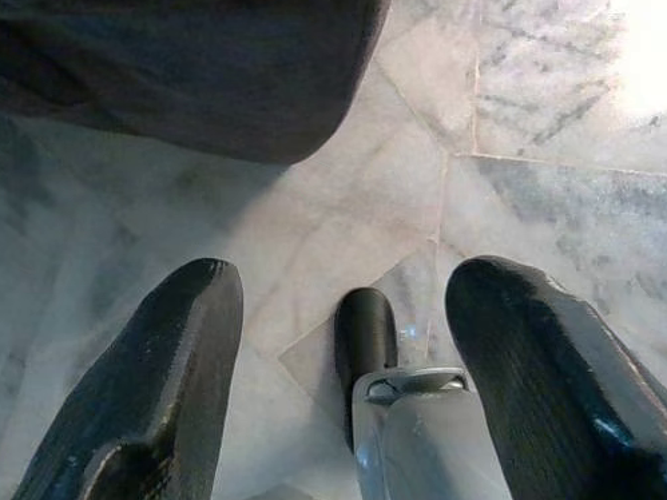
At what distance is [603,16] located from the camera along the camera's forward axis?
0.664 meters

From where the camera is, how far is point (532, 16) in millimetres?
664

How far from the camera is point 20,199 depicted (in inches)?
26.47

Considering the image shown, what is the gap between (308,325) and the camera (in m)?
0.651

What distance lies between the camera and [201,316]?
7.6 centimetres

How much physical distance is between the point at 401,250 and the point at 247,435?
28.7 cm

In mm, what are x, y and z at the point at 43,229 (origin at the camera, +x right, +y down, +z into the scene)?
(-367, -26, 670)

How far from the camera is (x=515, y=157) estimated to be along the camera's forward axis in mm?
655

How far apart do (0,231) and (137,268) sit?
0.615ft

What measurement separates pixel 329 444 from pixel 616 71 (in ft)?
1.855

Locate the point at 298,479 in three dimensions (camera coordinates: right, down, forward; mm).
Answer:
(-41, 272, 644)

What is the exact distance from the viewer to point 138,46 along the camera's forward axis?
0.286 meters

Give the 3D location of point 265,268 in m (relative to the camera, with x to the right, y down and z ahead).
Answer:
(-0.082, 0.022, 0.653)

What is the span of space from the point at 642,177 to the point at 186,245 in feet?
1.811

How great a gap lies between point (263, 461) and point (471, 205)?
15.50 inches

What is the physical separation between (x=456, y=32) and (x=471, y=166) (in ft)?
0.546

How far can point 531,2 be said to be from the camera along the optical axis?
665 mm

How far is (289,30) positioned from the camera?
0.249 metres
